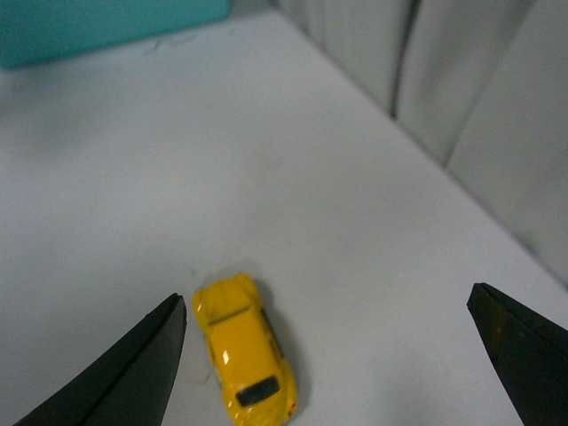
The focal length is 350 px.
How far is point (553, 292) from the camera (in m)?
0.287
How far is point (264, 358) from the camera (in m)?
0.214
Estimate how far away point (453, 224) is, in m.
0.325
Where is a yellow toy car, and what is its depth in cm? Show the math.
Position in the image: (253, 372)
Edges: (213, 365), (278, 343)
Size in pixels = √((278 − 213)² + (365 − 343)²) = 69 px
True size ≈ 4.2 cm
Distance from the camera = focal length × true size ÷ size in pixels = 350 × 4.2 ÷ 69 = 21.3 cm
